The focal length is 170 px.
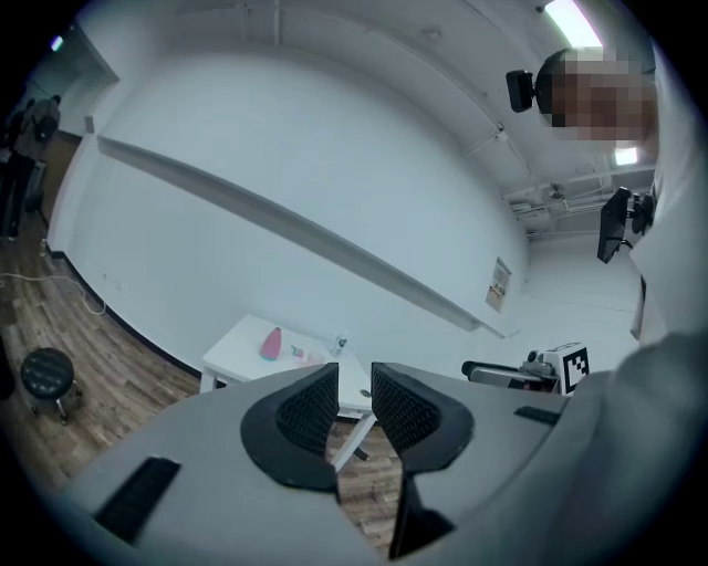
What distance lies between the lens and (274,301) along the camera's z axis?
3.530ft

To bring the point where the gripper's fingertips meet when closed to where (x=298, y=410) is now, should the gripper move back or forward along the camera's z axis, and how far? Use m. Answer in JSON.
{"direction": "back", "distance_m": 0.040}

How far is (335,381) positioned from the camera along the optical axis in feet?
0.336

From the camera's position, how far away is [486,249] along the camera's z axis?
1476mm

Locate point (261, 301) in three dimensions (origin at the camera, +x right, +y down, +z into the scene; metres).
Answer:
(-0.639, 0.125, 1.050)

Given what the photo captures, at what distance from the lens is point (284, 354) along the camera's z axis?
2.518 ft

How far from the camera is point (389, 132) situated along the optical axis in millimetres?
1076

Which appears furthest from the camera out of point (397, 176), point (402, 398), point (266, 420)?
point (397, 176)

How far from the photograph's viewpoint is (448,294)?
1330 mm

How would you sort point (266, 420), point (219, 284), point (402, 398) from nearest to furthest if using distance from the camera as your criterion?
point (266, 420), point (402, 398), point (219, 284)

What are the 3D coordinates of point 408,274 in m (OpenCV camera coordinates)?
(0.393, -0.061, 1.196)

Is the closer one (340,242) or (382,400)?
(382,400)

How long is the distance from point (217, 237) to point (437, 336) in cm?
203.4

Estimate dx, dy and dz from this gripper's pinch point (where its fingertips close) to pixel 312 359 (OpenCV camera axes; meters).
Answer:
(-0.201, 0.294, 0.591)

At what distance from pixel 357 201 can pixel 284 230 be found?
0.532 m

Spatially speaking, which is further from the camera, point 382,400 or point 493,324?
point 493,324

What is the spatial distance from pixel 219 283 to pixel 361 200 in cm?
112.0

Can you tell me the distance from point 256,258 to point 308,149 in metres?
0.813

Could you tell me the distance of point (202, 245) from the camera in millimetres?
903

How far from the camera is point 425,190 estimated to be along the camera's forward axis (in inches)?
47.46

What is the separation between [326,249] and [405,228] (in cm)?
59.4

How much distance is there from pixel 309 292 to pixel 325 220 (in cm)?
49.9

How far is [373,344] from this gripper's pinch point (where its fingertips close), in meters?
1.288

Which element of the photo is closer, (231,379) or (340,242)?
(231,379)

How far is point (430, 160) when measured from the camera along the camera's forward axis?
1207 mm

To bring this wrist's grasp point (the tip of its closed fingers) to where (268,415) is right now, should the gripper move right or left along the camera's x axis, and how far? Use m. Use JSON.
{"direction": "left", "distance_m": 0.043}

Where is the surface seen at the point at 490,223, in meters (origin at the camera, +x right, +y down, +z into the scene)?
(1.491, -0.654, 1.490)
